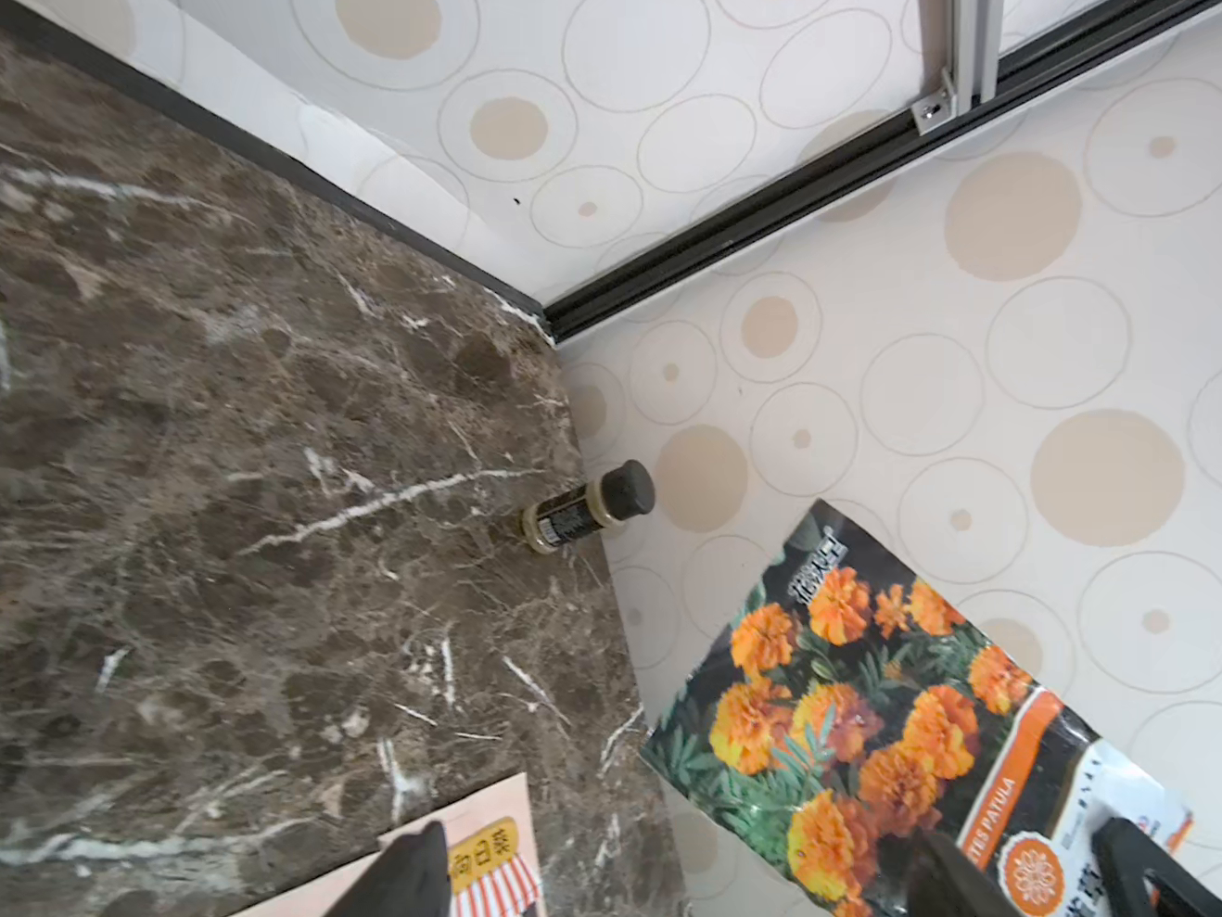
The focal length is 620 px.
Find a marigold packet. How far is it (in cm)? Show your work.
Pixel: (853, 725)
Opposite edges: (832, 911), (1033, 679)
Size in pixels = √((1033 - 832)² + (911 - 679)²) = 307 px
Physical size ≈ 10.7 cm
Depth = focal length × physical size / size in pixels = 620 × 10.7 / 307 = 21.6 cm
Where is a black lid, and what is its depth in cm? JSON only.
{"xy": [630, 493], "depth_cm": 46.1}
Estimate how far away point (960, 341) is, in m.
0.557
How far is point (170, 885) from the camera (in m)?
0.237
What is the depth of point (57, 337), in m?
0.256
